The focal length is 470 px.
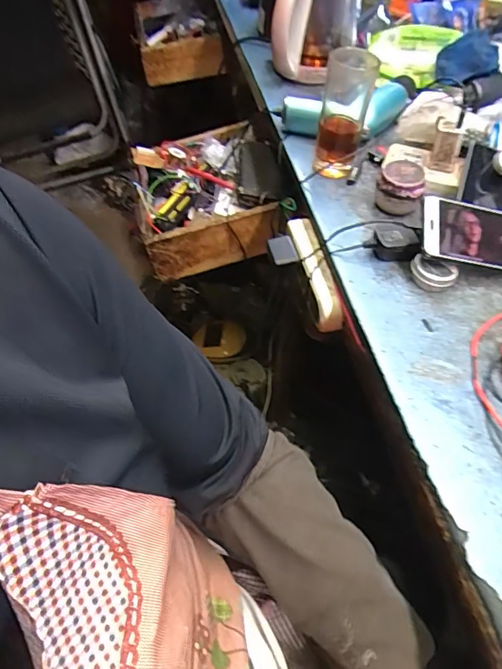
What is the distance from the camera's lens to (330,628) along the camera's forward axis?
402 mm

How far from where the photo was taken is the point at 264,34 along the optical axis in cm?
92.8

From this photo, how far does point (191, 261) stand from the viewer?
84.9cm

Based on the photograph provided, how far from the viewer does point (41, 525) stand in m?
0.212

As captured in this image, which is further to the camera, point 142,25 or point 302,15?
point 142,25

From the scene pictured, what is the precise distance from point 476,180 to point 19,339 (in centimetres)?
67.5

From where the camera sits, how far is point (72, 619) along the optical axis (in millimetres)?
228

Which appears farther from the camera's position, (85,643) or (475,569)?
(475,569)

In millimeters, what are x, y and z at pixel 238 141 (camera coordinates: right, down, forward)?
(-24, -375, 910)

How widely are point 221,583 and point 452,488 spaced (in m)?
0.218

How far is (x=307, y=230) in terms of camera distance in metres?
0.670

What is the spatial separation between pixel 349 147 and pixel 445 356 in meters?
0.358

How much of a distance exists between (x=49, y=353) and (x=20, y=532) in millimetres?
82

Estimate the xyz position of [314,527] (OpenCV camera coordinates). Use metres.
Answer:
(0.054, 0.166, 0.405)

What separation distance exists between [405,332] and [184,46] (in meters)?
1.081

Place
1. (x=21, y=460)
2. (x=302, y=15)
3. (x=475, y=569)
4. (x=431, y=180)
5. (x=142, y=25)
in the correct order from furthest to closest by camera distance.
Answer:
(x=142, y=25), (x=302, y=15), (x=431, y=180), (x=475, y=569), (x=21, y=460)

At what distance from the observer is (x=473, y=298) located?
0.555 metres

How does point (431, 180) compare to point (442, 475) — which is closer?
point (442, 475)

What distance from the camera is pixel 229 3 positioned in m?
1.116

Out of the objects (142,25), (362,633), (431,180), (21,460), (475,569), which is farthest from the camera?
(142,25)

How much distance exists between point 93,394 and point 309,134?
638 mm

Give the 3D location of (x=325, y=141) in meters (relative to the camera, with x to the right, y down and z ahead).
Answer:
(0.110, -0.285, 0.690)

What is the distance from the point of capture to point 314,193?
26.38 inches
